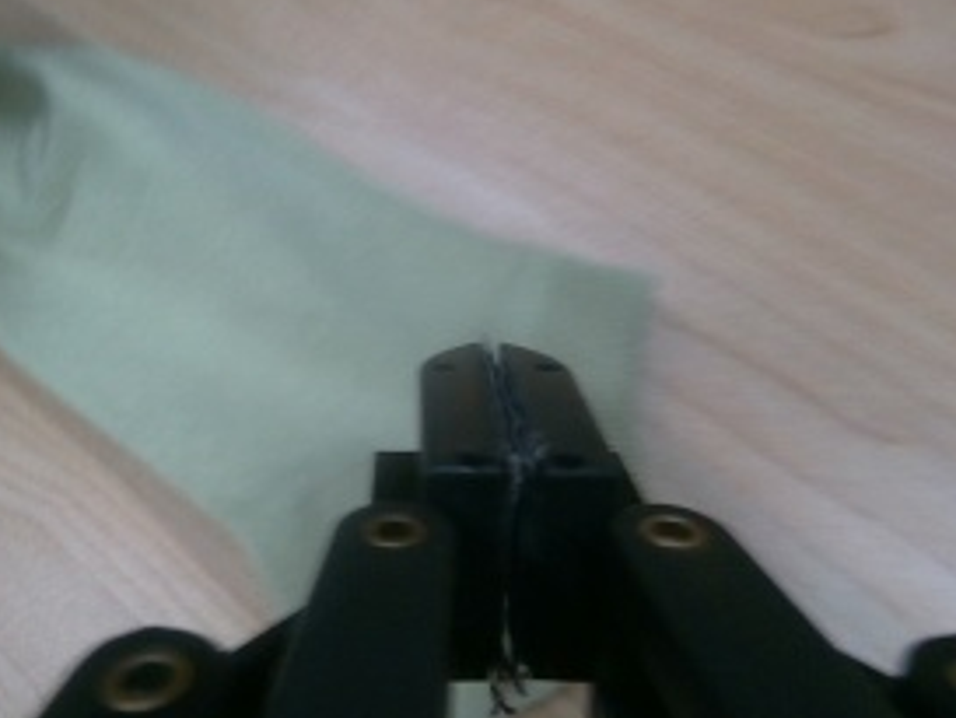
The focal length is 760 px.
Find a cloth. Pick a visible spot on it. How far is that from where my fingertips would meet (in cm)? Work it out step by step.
Where the fingertips would meet: at (472, 422), depth ≈ 11.2 cm
Cloth: at (197, 288), depth ≈ 16.9 cm
Forward = object depth − fingertip depth = 16.9 − 11.2 = 5.7 cm
Right of the fingertips ≈ -5.6 cm
Down from the fingertips ≈ -2.6 cm
Total distance = √(forward² + right² + down²) = √(5.7² + (-5.6)² + (-2.6)²) = 8.4 cm
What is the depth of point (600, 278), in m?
0.165
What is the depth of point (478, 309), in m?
0.164
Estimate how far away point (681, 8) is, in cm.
19.1
